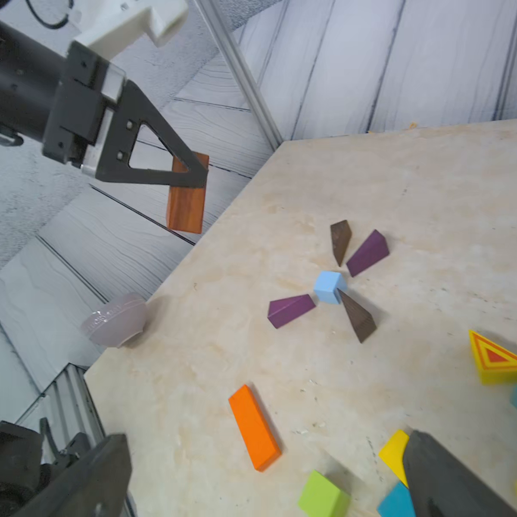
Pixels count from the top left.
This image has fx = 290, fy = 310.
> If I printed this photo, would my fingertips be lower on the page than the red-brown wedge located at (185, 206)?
Yes.
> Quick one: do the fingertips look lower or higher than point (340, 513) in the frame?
Higher.
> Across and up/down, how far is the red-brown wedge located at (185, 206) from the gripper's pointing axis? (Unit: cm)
6.7 cm to the left and 3.1 cm up.
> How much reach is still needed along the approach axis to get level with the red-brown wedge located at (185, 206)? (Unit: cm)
16.2 cm.
